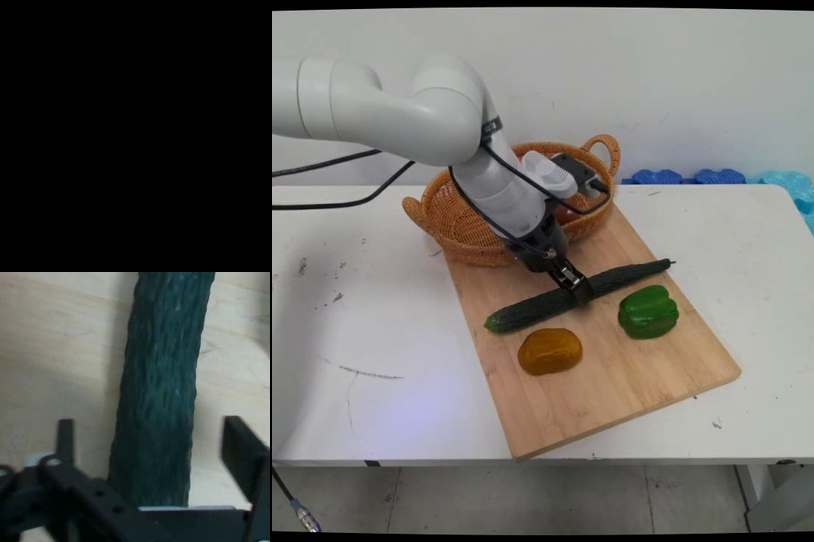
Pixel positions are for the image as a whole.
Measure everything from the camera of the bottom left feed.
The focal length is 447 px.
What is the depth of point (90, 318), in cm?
23.5
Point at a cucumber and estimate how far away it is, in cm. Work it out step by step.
Location: (165, 357)
Endpoints: (125, 349), (197, 359)
Size in the image = √((197 - 125)² + (359 - 349)²) = 73 px
Actual size ≈ 3.4 cm
Depth = focal length × actual size / size in the image = 447 × 3.4 / 73 = 20.8 cm
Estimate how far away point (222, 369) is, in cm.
23.8
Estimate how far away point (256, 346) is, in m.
0.24
